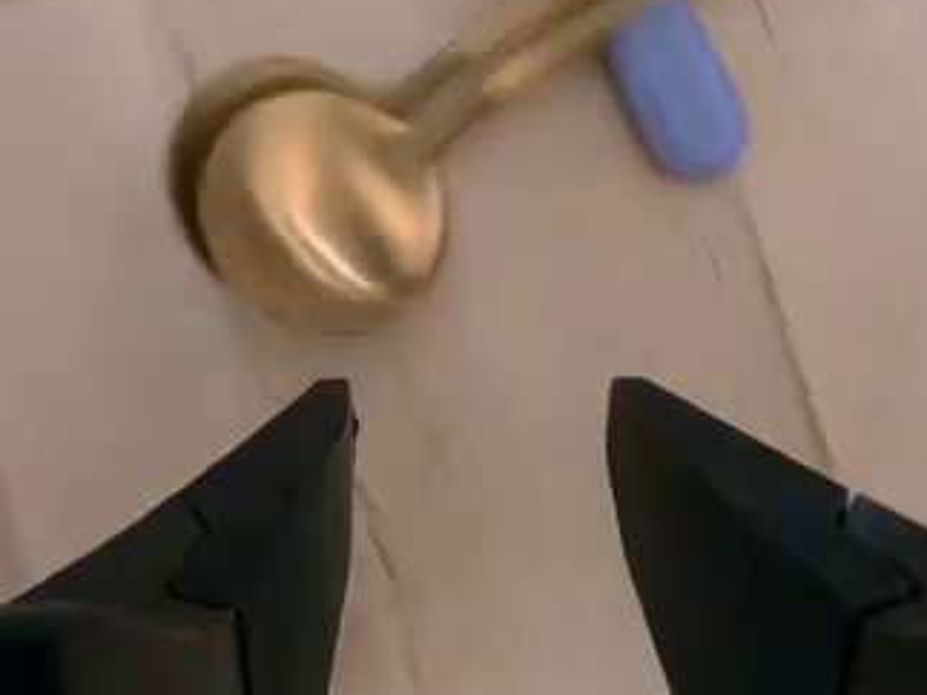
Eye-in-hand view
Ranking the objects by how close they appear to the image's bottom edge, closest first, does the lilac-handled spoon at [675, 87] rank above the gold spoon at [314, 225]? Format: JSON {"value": "no"}
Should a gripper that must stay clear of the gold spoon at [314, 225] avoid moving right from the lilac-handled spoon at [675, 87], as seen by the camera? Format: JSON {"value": "no"}
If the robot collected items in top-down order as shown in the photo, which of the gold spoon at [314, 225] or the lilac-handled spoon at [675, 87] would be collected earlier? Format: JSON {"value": "the lilac-handled spoon"}
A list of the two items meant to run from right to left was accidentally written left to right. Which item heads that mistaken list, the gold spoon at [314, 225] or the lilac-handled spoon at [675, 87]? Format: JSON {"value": "the gold spoon"}
